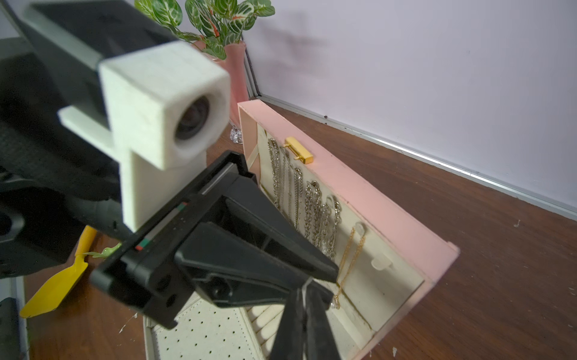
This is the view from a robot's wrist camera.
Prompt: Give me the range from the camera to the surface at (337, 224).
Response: 6.0 inches.

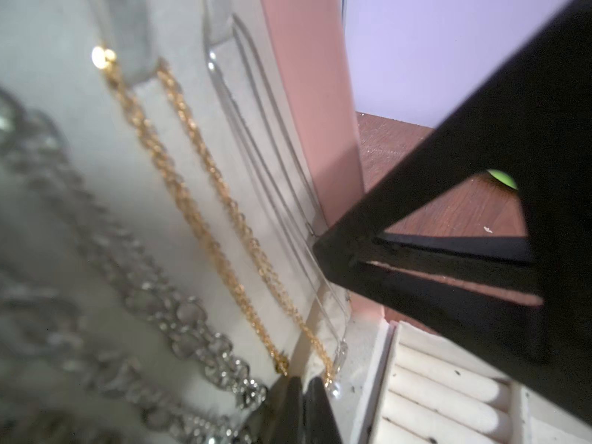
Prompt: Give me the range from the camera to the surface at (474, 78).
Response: 16.8 inches.

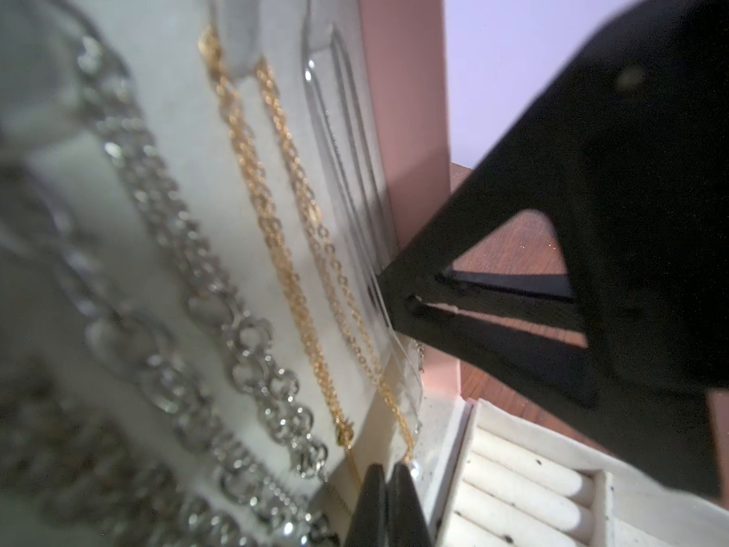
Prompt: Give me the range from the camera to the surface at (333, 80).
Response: 3.2 inches.

